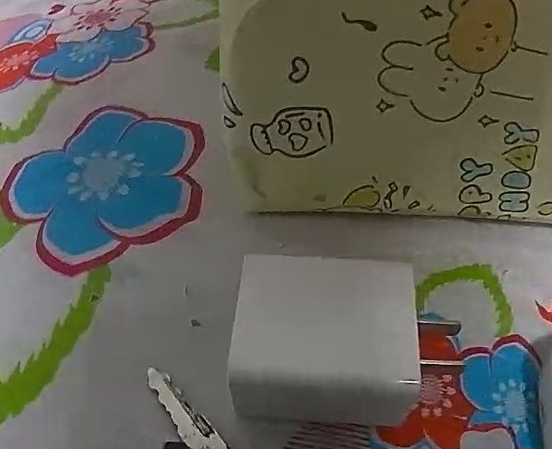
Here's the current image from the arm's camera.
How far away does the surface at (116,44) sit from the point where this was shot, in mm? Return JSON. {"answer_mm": 275}
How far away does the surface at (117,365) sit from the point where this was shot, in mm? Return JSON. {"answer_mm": 135}
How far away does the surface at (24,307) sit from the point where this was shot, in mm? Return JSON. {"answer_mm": 149}
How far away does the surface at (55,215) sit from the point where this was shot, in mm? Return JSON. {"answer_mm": 177}
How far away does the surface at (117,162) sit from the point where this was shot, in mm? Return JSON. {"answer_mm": 197}
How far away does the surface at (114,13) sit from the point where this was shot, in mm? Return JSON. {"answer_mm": 310}
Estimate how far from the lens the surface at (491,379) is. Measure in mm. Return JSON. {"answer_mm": 134}
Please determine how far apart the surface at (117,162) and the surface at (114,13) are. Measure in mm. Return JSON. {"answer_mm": 172}
